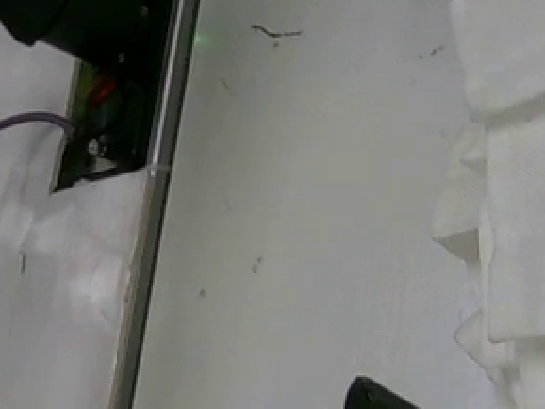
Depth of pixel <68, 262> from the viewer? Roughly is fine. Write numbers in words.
Forty-eight centimetres
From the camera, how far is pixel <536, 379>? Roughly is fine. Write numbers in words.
Twenty-one centimetres
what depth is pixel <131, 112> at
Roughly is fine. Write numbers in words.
Forty-seven centimetres
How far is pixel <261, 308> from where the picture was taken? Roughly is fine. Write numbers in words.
Thirty-five centimetres
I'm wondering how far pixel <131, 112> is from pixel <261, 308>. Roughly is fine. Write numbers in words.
Eighteen centimetres
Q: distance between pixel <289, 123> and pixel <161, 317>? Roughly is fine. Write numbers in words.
Thirteen centimetres
